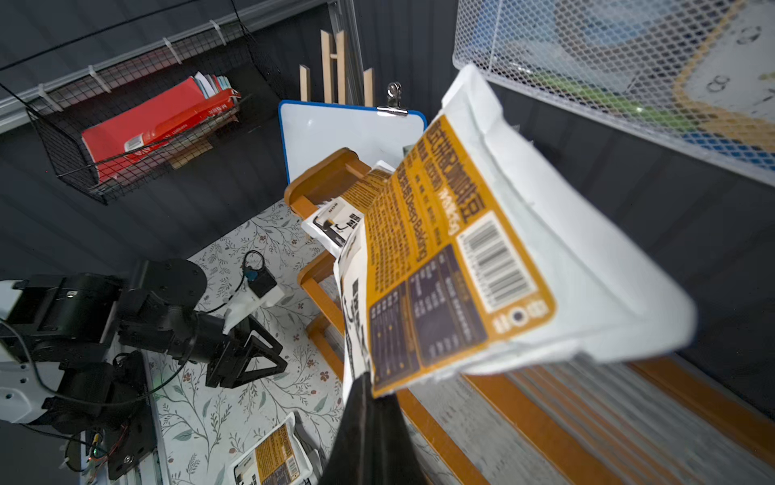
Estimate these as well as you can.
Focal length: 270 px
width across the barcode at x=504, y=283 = 13 millimetres
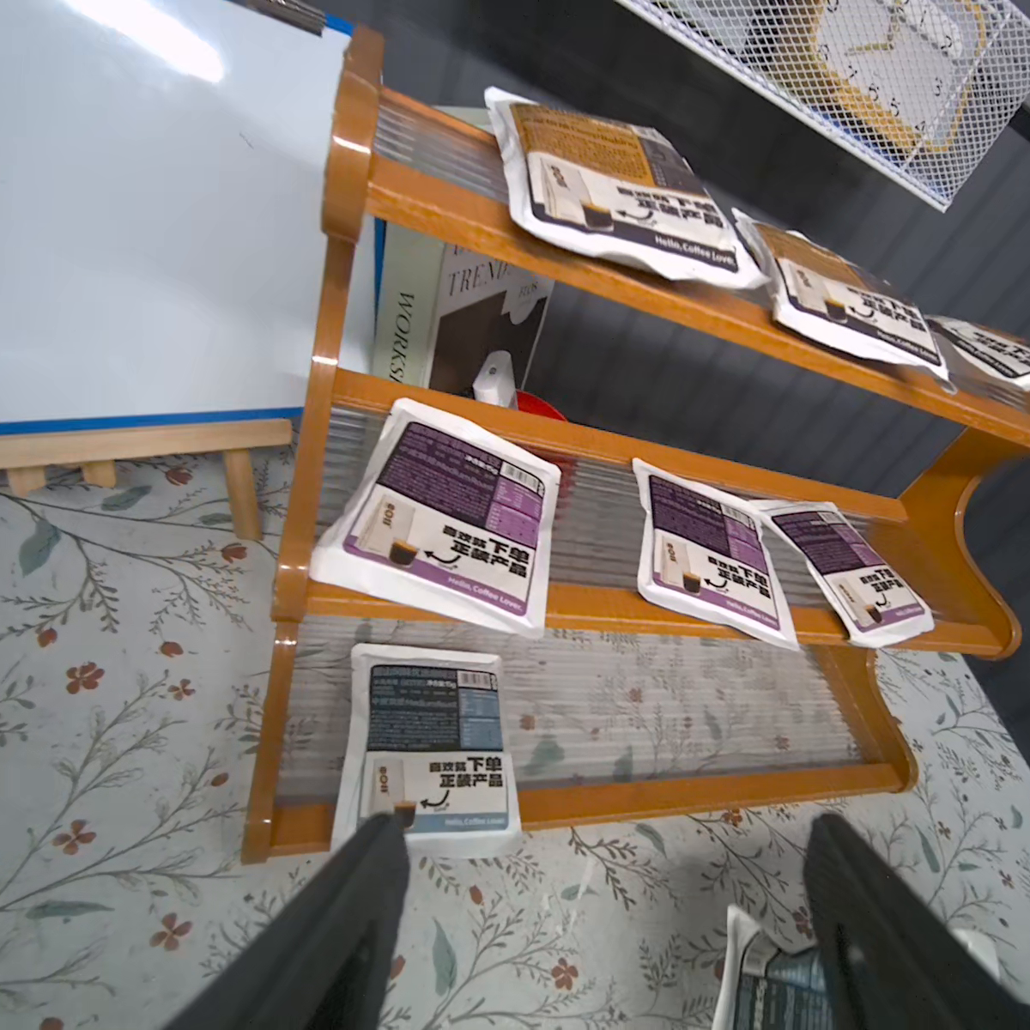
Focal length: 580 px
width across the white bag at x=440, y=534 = 91 millimetres
